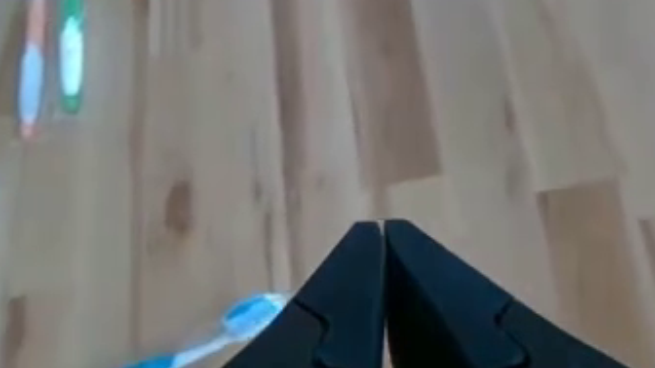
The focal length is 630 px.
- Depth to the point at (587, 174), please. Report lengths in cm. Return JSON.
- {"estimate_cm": 31.4}
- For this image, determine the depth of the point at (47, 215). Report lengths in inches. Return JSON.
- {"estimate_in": 15.4}
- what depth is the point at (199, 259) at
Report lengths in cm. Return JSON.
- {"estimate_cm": 35.4}
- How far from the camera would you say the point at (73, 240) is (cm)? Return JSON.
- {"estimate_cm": 37.9}
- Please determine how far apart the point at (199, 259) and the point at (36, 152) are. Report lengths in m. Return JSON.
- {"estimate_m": 0.144}
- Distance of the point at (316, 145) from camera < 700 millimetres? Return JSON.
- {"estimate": true}
